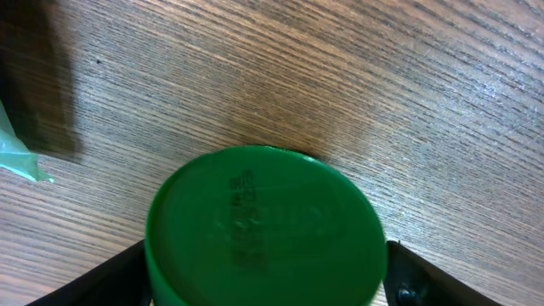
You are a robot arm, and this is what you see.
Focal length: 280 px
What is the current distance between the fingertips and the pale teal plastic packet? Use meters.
0.095 metres

